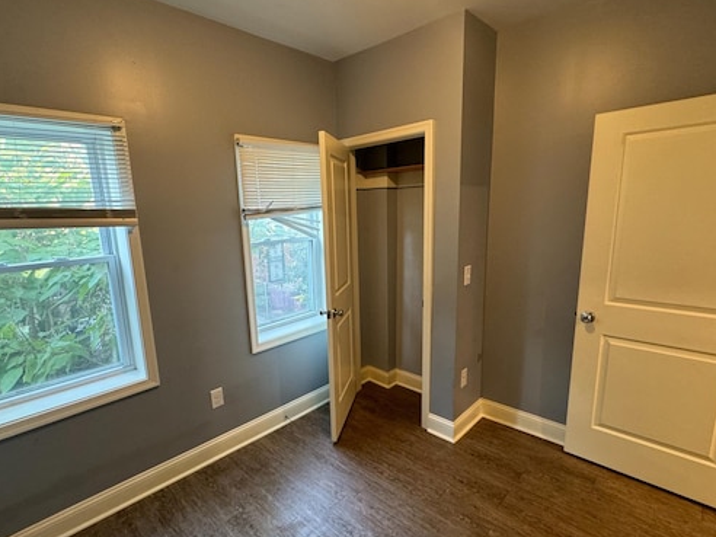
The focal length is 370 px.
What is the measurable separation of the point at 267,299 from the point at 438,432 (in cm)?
148

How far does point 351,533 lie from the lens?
1.70 metres

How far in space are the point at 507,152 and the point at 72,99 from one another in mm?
2321

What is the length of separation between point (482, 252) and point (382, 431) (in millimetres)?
1393

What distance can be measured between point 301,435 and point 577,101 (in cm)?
259

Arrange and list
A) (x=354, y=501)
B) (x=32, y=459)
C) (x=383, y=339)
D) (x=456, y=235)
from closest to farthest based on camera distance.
(x=32, y=459) < (x=354, y=501) < (x=456, y=235) < (x=383, y=339)

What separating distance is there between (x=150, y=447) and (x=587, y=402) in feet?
8.10

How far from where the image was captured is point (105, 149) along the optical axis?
165 cm

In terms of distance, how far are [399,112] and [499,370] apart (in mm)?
1838

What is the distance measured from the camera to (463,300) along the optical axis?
2.40 m

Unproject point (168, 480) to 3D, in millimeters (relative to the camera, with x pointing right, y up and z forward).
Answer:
(-1079, -1205, 1962)

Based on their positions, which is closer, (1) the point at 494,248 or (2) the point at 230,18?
(2) the point at 230,18

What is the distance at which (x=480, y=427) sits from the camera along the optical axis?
8.49 feet

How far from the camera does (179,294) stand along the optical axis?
195cm

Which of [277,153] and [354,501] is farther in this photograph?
[277,153]

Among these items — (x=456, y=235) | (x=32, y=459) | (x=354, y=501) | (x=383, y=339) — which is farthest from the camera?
(x=383, y=339)

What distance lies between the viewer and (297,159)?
8.25 ft

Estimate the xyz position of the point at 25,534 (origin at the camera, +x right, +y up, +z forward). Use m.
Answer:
(-1.48, -1.19, 1.49)

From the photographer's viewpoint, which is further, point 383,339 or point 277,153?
point 383,339

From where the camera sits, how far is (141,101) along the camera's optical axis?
175 centimetres

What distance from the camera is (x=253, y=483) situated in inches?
78.2

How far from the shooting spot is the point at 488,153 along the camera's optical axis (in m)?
2.43

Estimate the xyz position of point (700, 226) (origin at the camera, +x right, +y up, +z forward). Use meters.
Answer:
(1.55, 0.18, 1.82)
